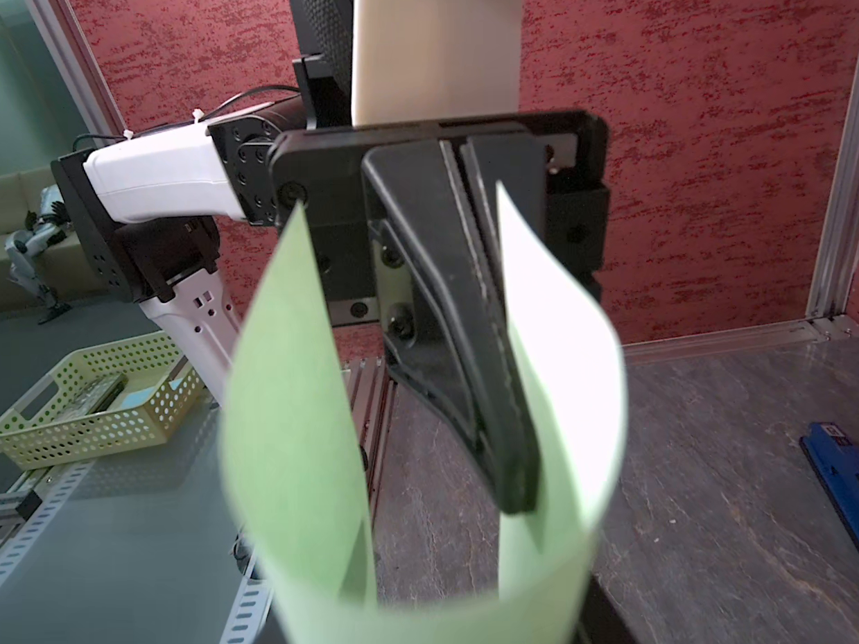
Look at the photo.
the sheet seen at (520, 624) side-to-side offset relative to the gripper (mm; use signs: + is right) ... +9
